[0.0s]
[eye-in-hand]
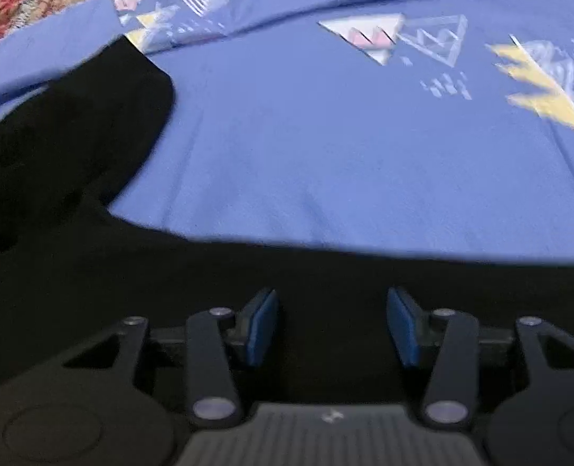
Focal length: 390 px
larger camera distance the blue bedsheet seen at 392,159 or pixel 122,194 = Pixel 122,194.
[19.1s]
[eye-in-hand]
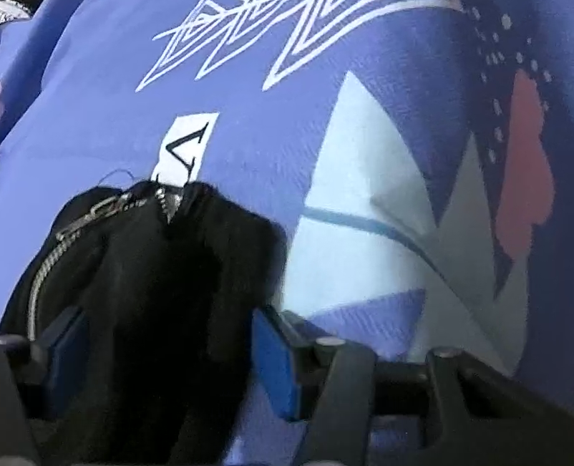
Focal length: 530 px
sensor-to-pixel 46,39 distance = 51.7 centimetres.
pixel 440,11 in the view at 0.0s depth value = 33.9 centimetres.
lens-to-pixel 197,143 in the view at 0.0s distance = 30.8 centimetres.
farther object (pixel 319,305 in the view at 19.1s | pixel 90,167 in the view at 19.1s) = Pixel 90,167 in the view at 19.1s.
